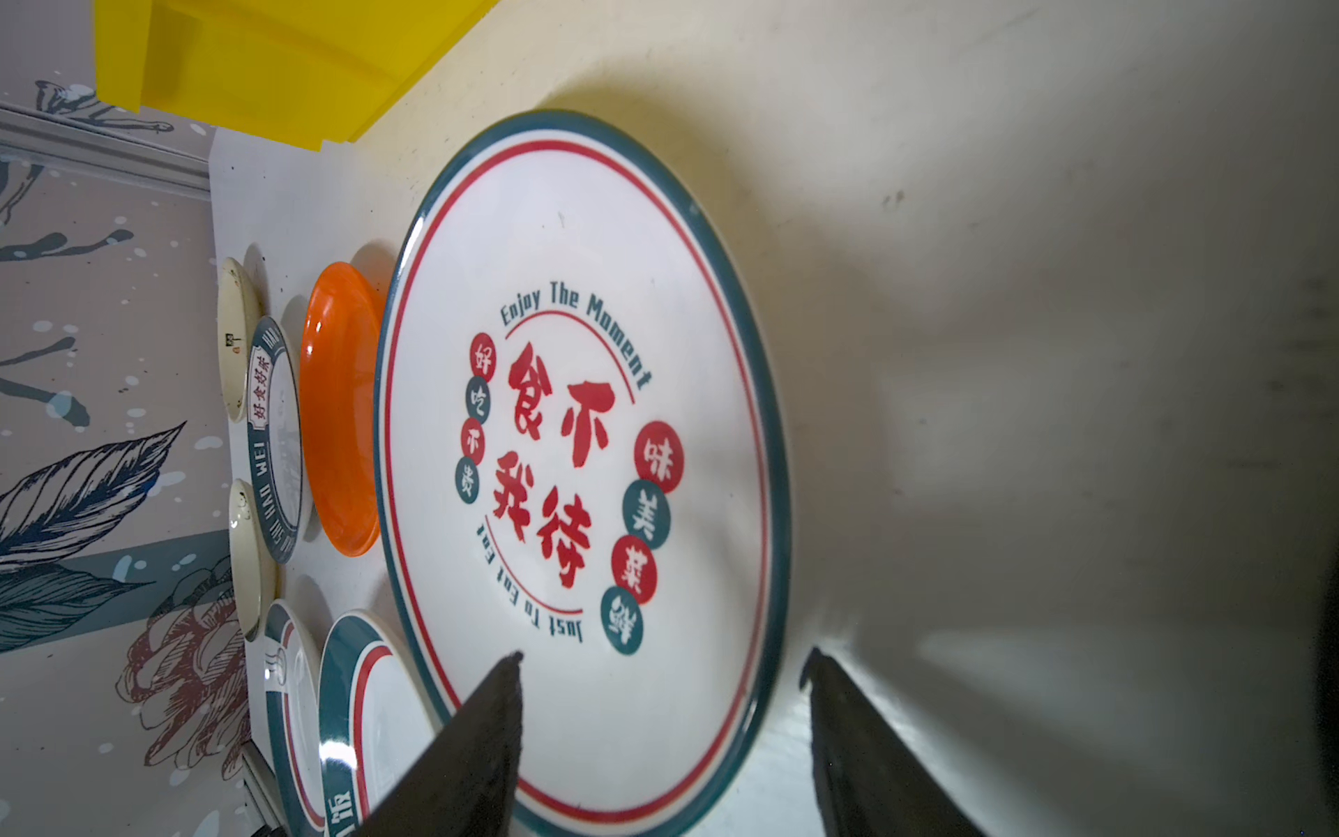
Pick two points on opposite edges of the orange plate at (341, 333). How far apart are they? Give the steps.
Physical size ≈ 15.4 cm
Edges: (337, 548), (343, 263)
Size in the image = √((343 - 337)² + (548 - 263)²) = 285 px
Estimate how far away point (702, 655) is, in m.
0.124
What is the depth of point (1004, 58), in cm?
8.0
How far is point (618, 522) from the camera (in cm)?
14.2
